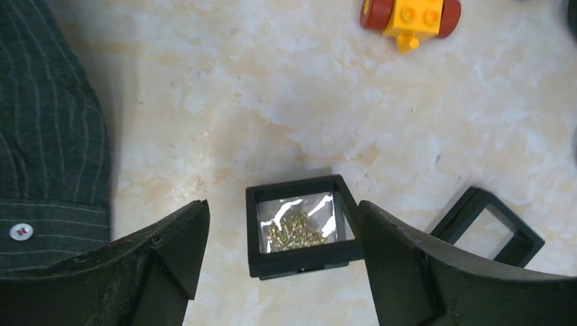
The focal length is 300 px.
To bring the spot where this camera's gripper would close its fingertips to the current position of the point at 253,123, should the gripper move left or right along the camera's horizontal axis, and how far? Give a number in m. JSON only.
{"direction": "left", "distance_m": 0.022}

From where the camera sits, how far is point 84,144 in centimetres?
19.6

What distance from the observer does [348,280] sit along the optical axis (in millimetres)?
240

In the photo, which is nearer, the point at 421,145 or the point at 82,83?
the point at 82,83

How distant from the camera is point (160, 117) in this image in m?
0.208

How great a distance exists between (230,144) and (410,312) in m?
0.164

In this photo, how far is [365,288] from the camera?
0.243m

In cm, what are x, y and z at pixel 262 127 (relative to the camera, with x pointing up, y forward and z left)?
(2.8, 21.6, 1.9)

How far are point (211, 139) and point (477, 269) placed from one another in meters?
0.183

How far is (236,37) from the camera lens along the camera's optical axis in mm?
206

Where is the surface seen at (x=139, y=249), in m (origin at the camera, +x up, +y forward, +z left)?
(-0.024, 0.083, 0.042)

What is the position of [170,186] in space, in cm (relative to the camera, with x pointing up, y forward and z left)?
(-1.6, 21.5, 8.7)

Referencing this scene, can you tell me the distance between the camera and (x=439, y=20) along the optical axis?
0.191 metres

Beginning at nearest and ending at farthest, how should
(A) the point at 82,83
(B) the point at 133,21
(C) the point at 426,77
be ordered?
(A) the point at 82,83, (B) the point at 133,21, (C) the point at 426,77

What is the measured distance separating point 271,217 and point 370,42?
0.150 meters

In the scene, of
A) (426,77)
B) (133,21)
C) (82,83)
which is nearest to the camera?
(82,83)

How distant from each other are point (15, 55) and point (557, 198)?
1.392 ft

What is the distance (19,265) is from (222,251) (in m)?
0.135

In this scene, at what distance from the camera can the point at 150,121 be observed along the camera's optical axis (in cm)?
20.8

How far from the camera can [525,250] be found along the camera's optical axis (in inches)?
9.43

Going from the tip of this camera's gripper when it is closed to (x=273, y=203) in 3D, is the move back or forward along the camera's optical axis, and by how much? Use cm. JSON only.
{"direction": "forward", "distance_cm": 7.6}

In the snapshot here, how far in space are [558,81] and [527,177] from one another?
0.080 m

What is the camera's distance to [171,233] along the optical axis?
100 mm

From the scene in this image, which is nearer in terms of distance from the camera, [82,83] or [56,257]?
[82,83]

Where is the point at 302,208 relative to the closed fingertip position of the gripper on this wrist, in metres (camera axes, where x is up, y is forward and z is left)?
(-0.013, 0.079, -0.014)

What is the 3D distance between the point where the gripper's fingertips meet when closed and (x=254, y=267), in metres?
0.036

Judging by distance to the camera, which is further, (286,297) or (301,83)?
(286,297)
